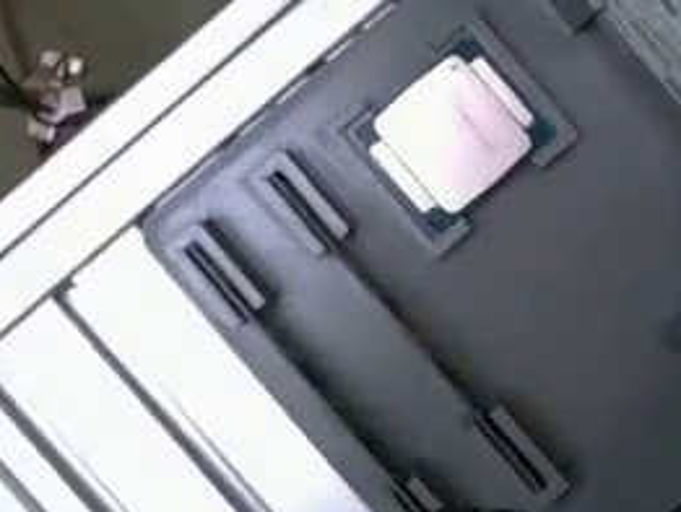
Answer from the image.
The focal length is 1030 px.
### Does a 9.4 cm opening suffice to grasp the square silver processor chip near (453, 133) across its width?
yes

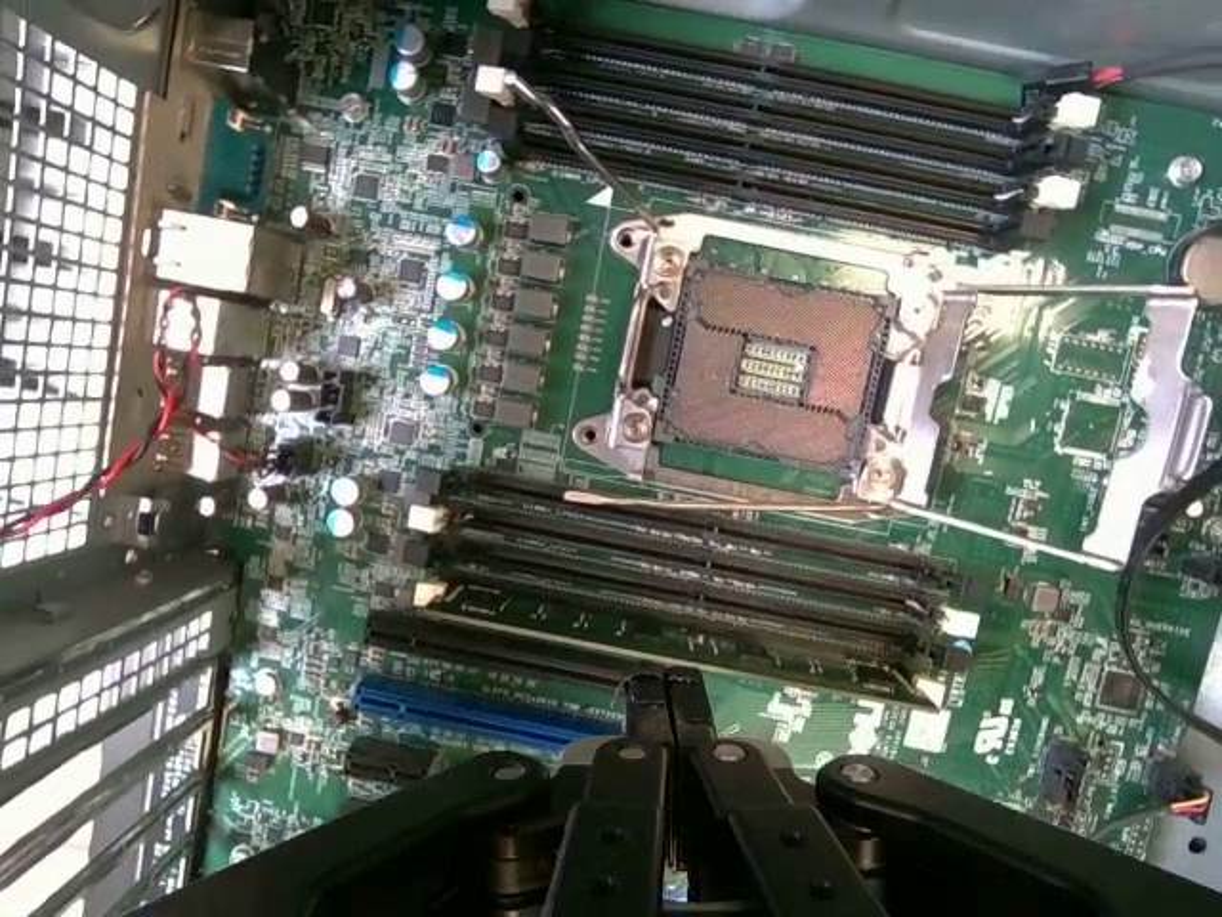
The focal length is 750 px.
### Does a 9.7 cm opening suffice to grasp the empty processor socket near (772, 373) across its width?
yes

